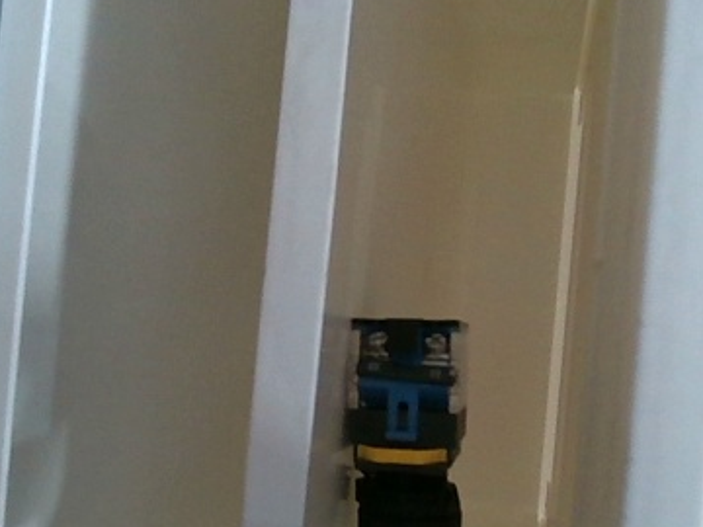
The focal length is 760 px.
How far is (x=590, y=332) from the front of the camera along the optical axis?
13.6cm

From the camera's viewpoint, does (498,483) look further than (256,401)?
Yes

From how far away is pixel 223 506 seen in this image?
293 mm

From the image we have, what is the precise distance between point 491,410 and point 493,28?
0.199 meters

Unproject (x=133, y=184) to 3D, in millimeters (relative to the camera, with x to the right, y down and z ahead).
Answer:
(-60, -22, 209)

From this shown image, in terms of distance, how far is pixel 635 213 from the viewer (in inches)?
4.67

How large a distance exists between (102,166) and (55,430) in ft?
0.219

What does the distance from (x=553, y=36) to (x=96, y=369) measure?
278 mm

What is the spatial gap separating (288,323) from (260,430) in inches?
0.84

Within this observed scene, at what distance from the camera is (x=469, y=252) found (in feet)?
1.396

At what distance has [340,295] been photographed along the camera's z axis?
0.538ft

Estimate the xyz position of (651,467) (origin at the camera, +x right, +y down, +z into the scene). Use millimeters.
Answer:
(45, 31, 112)

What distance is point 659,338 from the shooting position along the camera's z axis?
11.4 cm

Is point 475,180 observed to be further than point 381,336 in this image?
Yes

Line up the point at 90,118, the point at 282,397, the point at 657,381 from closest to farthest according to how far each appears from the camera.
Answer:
1. the point at 657,381
2. the point at 282,397
3. the point at 90,118

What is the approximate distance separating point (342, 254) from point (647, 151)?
65 millimetres

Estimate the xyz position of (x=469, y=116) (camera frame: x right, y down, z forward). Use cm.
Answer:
(6.5, -8.1, 42.6)

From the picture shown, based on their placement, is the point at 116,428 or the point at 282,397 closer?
the point at 282,397

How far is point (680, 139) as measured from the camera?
0.116 metres

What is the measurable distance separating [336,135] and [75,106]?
0.234 feet

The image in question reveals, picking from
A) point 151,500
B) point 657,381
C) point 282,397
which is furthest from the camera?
point 151,500

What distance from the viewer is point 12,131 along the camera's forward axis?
0.538 ft

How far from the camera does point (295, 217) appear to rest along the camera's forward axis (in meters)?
0.147
